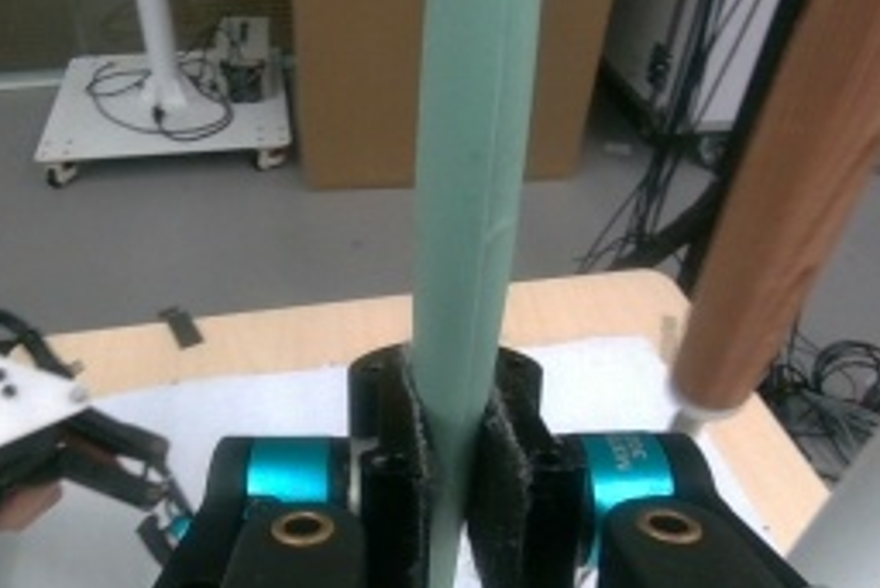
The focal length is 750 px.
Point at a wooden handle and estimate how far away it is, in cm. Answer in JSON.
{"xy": [878, 12], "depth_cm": 9.6}
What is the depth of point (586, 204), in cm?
195.6
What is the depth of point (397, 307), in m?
0.667
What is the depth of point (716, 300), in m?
0.136
